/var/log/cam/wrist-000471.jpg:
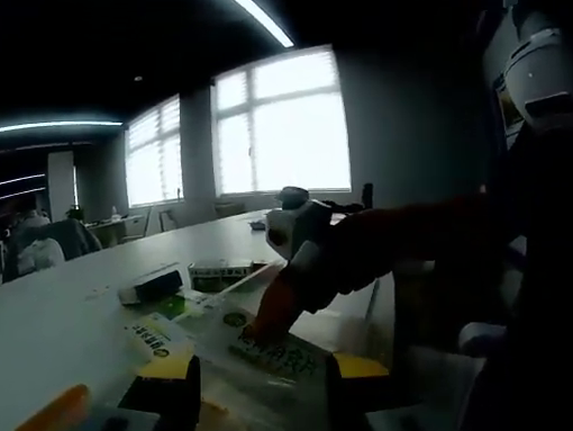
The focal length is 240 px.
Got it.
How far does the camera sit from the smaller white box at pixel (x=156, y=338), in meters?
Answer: 0.22 metres
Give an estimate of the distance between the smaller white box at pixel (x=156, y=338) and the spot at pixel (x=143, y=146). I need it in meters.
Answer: 4.46 metres
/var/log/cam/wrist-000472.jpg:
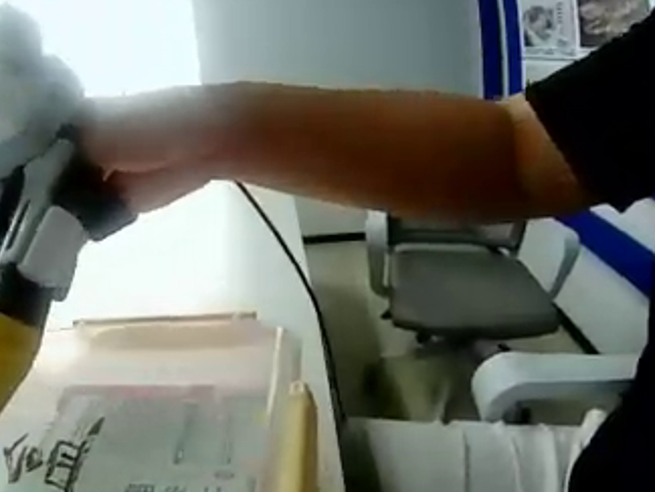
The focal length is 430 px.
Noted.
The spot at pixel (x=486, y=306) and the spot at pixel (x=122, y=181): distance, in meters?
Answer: 1.02 metres
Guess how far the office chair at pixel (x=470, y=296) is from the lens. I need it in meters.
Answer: 1.11 metres
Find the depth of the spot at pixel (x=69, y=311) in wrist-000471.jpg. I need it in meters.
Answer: 0.30 metres
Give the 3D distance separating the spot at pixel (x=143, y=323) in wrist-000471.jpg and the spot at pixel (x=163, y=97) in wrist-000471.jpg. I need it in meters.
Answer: 4.24 metres
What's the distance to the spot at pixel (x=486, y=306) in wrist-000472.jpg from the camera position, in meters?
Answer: 1.06 metres
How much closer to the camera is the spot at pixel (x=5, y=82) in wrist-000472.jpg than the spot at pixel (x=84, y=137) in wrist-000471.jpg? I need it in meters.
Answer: 3.63 metres
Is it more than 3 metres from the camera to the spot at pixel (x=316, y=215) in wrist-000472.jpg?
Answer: No
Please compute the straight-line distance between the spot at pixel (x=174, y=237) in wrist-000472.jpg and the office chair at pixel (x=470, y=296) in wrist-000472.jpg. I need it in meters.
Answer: 0.81 metres
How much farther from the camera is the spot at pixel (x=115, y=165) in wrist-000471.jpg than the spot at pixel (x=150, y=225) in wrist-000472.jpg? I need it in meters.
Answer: 3.28 metres
